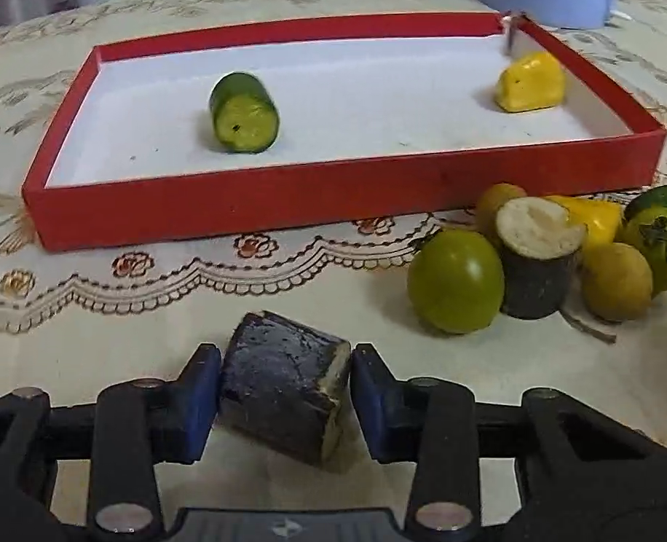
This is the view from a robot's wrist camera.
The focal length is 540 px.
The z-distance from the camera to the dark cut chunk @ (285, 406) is 13 cm.
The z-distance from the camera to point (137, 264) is 22 cm.
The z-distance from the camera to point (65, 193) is 20 cm.
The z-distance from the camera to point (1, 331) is 19 cm.
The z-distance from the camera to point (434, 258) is 18 cm.
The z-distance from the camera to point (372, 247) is 23 cm.
